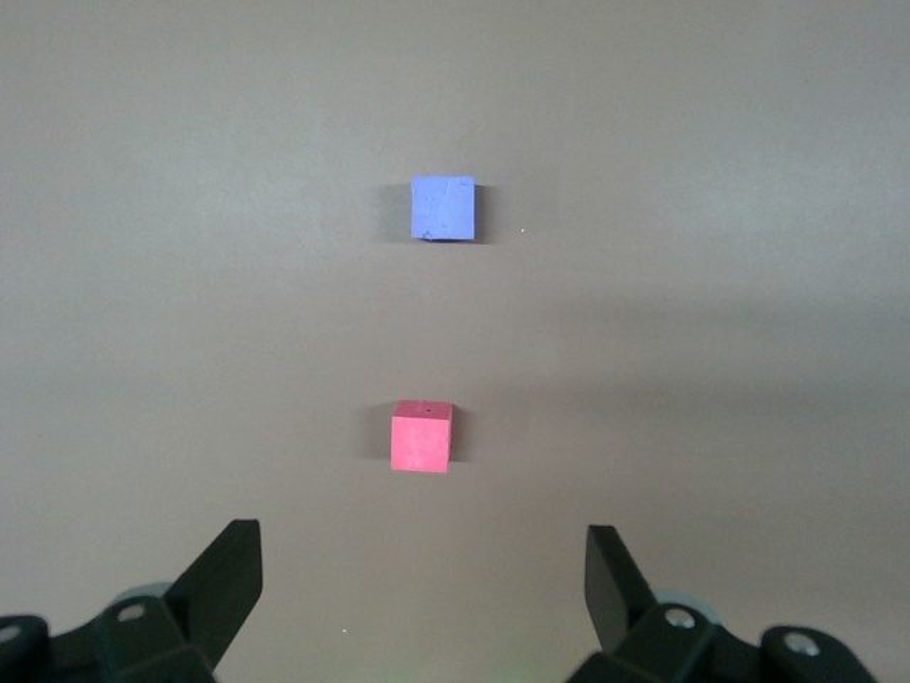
Would a line sliding down from the top of the photo reach the purple-blue cube at 441,198 before the block at 421,423?
Answer:
yes
A graduated filter darkens the photo progressively toward its bottom edge. Which of the purple-blue cube at 441,198 or the block at 421,423 gets darkened more?
Answer:
the block
